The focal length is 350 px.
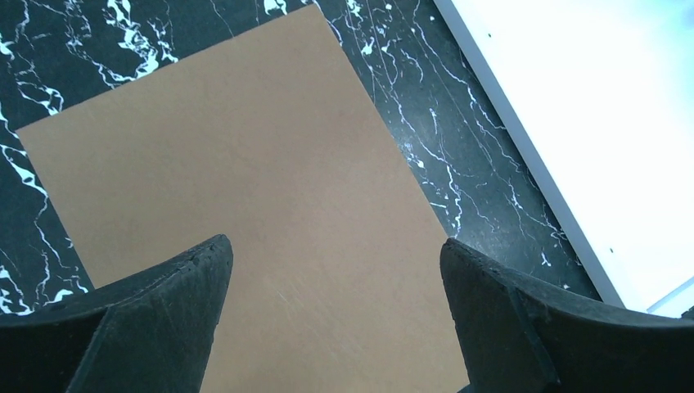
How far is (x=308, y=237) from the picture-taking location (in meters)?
0.331

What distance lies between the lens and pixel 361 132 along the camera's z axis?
0.351m

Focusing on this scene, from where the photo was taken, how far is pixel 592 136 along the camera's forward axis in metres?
0.361

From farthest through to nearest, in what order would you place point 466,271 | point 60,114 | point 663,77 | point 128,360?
point 663,77, point 60,114, point 466,271, point 128,360

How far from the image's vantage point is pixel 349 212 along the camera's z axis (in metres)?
0.339

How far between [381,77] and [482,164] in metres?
0.137

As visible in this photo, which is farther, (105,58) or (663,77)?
(663,77)

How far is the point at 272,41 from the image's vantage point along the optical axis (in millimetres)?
351

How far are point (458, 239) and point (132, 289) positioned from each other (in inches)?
12.40

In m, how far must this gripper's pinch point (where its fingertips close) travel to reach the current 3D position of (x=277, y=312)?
0.197

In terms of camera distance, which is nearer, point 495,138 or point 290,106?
point 290,106

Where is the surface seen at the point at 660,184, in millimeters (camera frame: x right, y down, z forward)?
(333, -16, 364)

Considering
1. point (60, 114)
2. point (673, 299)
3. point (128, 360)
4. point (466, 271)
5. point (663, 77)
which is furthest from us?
point (663, 77)

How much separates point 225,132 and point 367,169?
0.461 feet

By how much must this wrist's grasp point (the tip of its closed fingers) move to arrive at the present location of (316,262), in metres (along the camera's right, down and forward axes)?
(-0.020, 0.040, 0.180)

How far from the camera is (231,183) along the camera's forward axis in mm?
329

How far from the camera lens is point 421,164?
357 millimetres

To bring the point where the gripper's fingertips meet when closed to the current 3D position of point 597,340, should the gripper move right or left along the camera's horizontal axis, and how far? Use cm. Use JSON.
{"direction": "right", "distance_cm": 4.6}

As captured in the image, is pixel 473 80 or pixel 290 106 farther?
pixel 473 80

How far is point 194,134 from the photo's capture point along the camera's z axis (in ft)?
1.083

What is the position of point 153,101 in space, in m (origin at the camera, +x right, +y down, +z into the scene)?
(-0.175, -0.093, 0.329)

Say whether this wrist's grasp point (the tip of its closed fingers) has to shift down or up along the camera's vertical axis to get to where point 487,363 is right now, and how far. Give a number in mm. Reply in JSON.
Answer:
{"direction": "down", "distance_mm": 30}

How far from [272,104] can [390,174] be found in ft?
0.439

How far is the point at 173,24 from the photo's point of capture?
342 mm

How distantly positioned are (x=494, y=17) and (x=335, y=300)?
329 mm

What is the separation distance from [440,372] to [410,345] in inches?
1.55

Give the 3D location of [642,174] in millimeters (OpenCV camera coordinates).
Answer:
(314, -26, 363)
